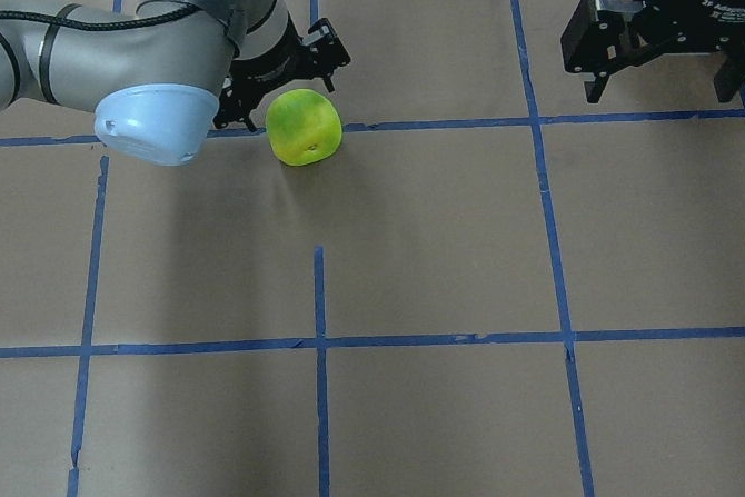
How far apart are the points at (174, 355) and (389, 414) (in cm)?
22.3
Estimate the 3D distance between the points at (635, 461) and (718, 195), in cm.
29.5
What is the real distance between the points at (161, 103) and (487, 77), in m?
0.501
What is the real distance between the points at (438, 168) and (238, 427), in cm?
34.4
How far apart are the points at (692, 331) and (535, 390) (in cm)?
17.0
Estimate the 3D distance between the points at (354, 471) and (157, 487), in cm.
18.8
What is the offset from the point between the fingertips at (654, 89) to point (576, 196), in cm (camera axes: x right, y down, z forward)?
3.6, 9.7, 26.2
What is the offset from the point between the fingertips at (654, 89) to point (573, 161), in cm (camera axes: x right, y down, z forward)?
4.0, 6.0, 28.2
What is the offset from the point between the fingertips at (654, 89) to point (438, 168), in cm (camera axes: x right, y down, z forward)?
-10.7, 6.8, 28.9
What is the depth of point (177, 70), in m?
0.518
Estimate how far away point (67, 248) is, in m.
0.843
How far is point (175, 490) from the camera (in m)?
0.739
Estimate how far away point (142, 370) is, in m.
0.780
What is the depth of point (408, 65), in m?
0.910
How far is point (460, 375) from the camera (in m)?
0.767
